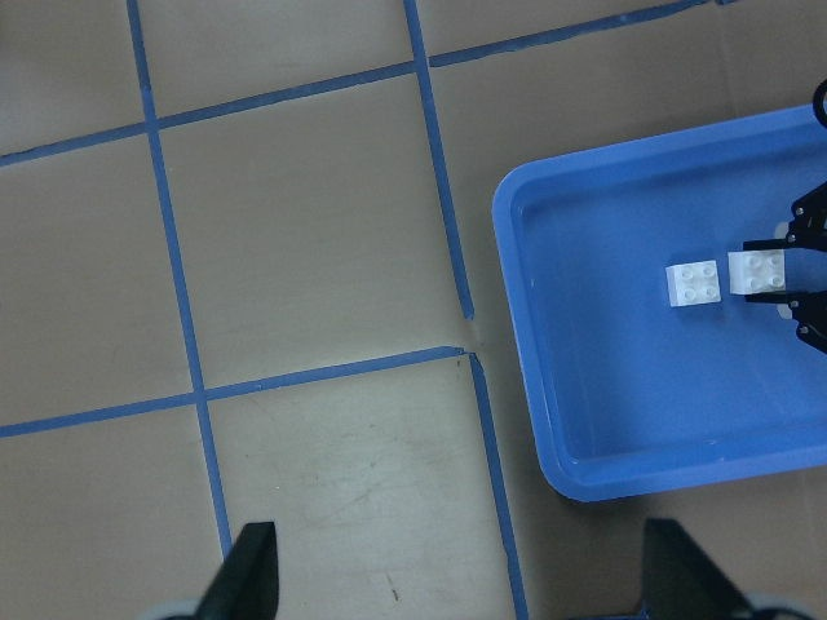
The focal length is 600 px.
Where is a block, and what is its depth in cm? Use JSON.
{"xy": [693, 280], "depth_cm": 46.2}
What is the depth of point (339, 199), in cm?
51.0
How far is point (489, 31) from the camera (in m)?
0.498
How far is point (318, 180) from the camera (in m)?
0.512
